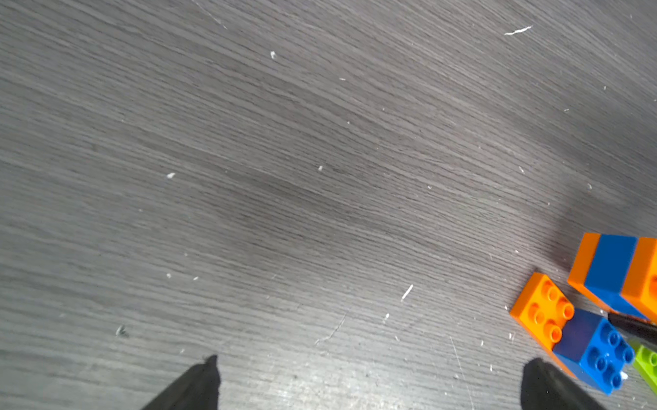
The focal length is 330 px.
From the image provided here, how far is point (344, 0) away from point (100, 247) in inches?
6.35

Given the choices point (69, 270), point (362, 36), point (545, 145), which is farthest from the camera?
point (545, 145)

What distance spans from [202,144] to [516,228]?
0.186m

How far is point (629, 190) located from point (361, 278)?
218 millimetres

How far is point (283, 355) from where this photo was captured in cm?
16.4

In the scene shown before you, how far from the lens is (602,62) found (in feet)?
0.719

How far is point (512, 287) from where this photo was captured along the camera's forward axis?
0.644 feet

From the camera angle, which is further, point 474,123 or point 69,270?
point 474,123

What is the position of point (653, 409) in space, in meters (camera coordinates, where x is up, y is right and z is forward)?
(-0.144, 0.244, 0.222)

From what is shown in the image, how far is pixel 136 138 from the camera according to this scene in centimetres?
15.3

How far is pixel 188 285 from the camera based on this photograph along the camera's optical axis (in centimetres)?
15.6

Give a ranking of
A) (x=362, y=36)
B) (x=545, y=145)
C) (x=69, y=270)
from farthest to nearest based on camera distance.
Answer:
(x=545, y=145)
(x=362, y=36)
(x=69, y=270)

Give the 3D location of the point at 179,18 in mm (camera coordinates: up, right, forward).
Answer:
(80, -67, 157)

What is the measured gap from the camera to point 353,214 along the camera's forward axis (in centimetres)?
17.4

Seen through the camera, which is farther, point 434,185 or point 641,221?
point 641,221

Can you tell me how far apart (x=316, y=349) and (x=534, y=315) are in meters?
0.130

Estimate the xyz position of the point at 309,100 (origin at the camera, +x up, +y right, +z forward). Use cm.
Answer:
(5.1, -0.8, 17.0)

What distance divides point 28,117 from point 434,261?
0.196 meters

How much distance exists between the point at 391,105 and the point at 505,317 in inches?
5.53

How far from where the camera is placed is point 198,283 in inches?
6.17

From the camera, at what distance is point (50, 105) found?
0.146 m

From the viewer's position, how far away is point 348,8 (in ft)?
0.577
